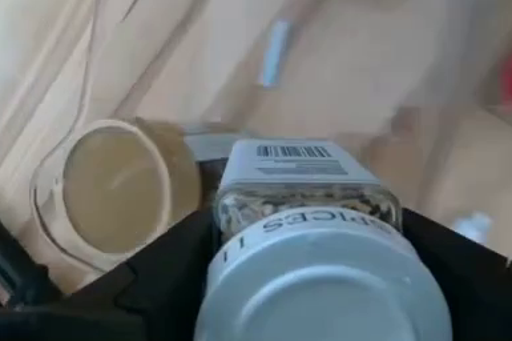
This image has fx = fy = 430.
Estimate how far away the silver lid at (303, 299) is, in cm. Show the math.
True size ≈ 3.8 cm
Edges: (205, 299), (443, 299)
Apparent size = 443 - 205 = 238 px
Distance = focal length × true size / apparent size = 430 × 3.8 / 238 = 6.9 cm
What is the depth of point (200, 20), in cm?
28.4
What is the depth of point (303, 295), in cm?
6.6
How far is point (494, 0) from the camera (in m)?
0.229
